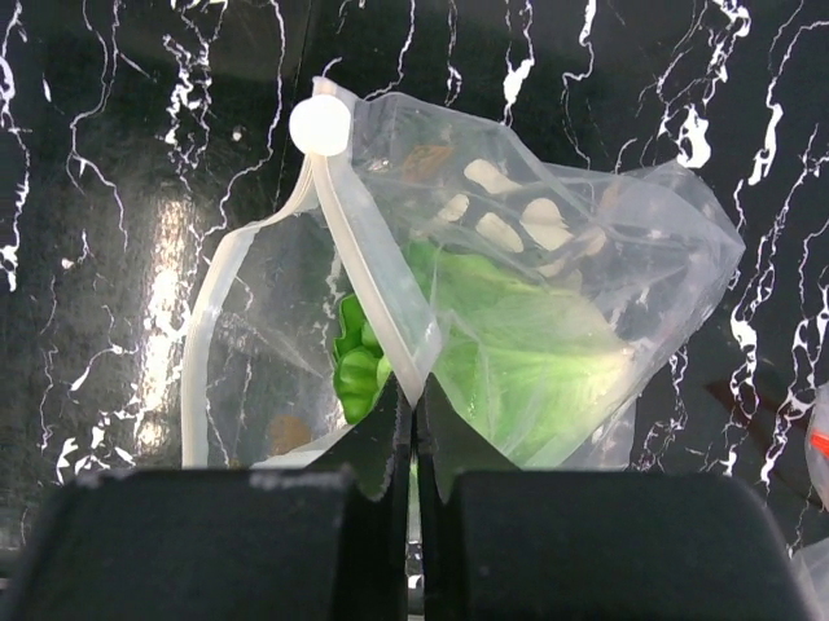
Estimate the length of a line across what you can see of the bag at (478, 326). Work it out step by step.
Physical size: about 30.2 cm
Opposite edges: (214, 259), (655, 371)
Size in pixels = sqrt((655 - 214)^2 + (371 - 259)^2) = 455 px
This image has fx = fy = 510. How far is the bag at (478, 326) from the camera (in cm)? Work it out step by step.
Depth = focal length * physical size / size in pixels = 510 * 30.2 / 455 = 33.9 cm
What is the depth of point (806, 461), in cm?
39.2
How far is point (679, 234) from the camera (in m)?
0.34
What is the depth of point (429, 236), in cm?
31.7
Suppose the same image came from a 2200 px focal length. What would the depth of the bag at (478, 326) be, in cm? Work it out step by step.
Depth = focal length * physical size / size in pixels = 2200 * 30.2 / 455 = 146.0 cm
